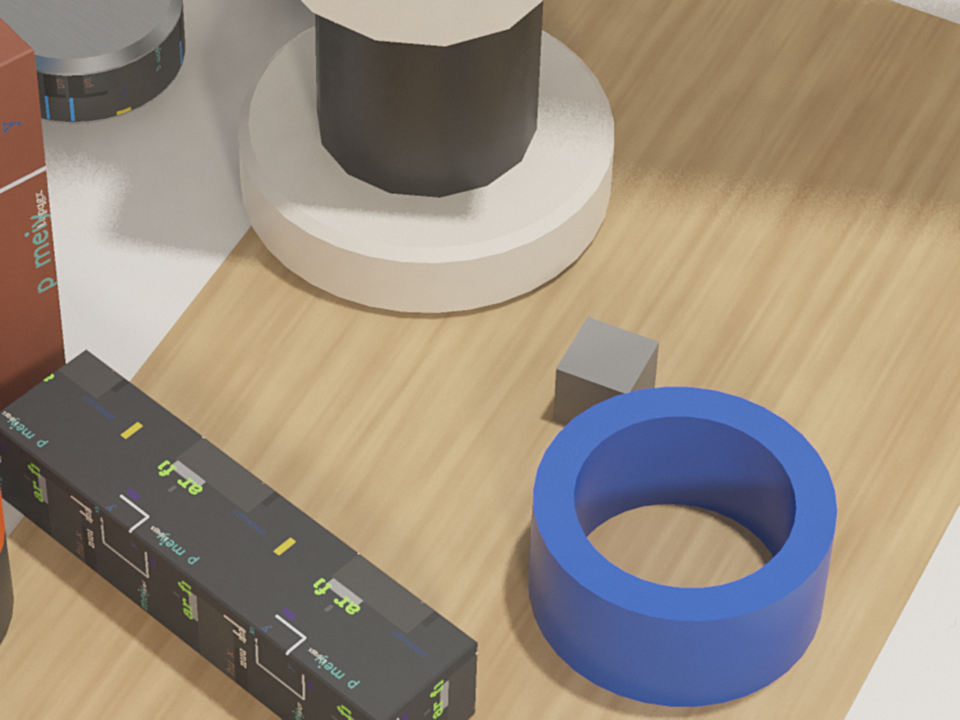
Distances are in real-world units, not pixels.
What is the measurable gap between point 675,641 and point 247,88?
0.344 metres

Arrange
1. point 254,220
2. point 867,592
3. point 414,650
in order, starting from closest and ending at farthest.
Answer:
point 414,650, point 867,592, point 254,220

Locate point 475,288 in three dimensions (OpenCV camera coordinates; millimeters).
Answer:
(-2, -27, 1260)

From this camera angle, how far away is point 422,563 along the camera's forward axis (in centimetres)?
119.1

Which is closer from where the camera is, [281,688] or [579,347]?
[281,688]

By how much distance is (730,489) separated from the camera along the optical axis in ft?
3.926

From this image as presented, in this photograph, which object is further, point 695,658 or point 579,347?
point 579,347

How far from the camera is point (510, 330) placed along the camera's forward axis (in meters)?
1.267

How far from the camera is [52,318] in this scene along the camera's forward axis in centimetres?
119.5

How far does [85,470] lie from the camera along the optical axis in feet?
3.813

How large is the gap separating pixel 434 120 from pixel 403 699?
239 millimetres

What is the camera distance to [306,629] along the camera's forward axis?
111.8 centimetres

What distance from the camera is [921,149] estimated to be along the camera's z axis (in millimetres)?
1337

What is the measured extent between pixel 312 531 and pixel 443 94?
17.9cm

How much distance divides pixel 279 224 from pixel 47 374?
112mm

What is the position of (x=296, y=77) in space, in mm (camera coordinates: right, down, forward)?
(-71, -109, 1306)

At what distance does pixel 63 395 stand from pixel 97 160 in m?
0.165

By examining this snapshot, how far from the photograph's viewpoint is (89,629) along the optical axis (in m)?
1.168

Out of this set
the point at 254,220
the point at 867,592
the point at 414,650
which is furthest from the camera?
the point at 254,220

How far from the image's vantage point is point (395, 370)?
1252 mm

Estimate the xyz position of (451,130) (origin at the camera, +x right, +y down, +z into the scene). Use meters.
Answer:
(-0.010, -0.084, 1.239)

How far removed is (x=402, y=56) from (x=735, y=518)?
0.670 ft
